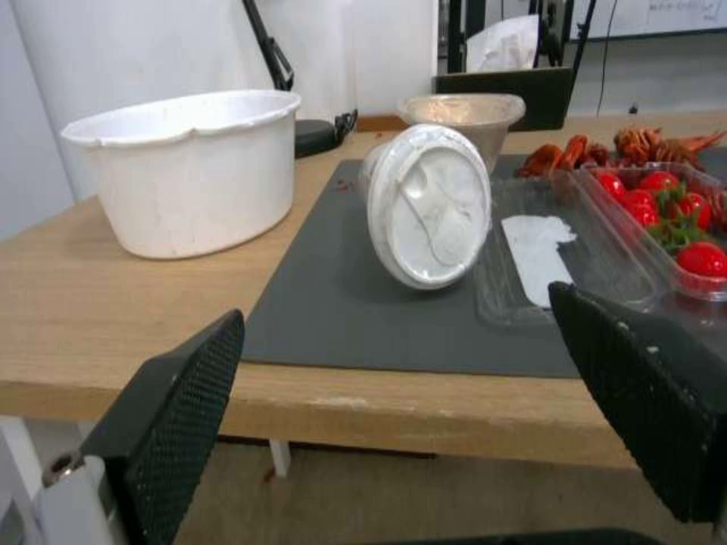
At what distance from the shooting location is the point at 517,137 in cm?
62.5

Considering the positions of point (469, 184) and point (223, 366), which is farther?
point (469, 184)

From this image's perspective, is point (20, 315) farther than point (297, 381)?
Yes

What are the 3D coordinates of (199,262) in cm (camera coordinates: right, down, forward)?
(-15.2, -0.9, 34.6)

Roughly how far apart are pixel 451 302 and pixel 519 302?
45 millimetres

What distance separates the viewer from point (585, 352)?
0.10m

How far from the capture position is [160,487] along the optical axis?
74 millimetres

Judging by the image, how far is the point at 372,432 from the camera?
7.76 inches

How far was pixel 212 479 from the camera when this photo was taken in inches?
42.95

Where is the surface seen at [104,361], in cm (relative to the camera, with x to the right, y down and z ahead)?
(-17.3, 4.3, 24.6)

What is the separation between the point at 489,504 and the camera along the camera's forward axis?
3.192ft

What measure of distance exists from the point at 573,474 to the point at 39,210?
1.45 m

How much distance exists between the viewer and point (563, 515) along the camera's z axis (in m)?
0.94

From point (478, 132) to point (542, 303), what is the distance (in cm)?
17.2

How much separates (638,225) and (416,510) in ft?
2.85

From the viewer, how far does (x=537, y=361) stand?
0.21m

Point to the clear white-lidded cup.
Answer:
(424, 204)

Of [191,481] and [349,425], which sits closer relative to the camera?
[191,481]
